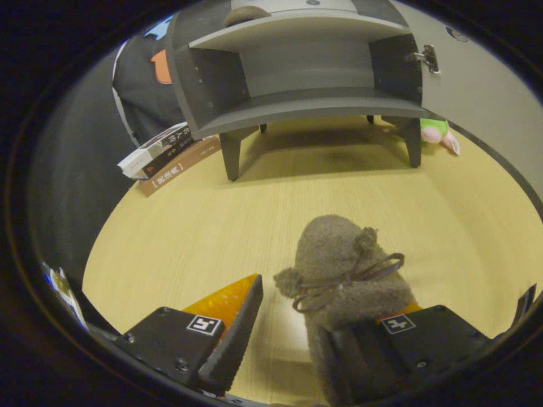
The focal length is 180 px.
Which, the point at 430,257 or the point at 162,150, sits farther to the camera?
the point at 162,150

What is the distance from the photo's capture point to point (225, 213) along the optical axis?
0.275 m

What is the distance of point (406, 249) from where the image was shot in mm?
149

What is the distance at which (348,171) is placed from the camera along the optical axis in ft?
0.952

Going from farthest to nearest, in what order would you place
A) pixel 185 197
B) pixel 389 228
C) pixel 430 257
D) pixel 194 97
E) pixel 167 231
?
pixel 185 197 > pixel 167 231 > pixel 194 97 > pixel 389 228 > pixel 430 257

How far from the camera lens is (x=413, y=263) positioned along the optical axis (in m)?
0.134

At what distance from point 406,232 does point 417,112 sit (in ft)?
0.620

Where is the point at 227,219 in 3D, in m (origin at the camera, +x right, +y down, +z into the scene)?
(-0.066, 0.027, 0.263)

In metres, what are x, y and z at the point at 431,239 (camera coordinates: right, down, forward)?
(0.182, 0.048, 0.145)

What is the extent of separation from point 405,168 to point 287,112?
24.2 cm

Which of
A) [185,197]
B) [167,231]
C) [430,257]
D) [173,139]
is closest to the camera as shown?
[430,257]

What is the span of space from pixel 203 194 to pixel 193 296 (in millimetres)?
224

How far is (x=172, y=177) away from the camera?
0.459 m

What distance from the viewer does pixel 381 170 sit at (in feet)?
0.891

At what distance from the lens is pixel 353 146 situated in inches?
14.17

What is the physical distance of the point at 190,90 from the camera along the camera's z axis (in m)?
0.208

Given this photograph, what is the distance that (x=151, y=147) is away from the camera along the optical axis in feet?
1.218

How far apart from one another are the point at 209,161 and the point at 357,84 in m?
0.480

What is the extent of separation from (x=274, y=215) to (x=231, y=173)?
150 mm

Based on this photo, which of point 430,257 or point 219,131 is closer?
point 430,257

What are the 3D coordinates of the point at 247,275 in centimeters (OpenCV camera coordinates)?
(-2.8, 8.8, 18.1)

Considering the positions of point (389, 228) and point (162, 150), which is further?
point (162, 150)

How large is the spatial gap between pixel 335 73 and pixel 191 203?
509 millimetres
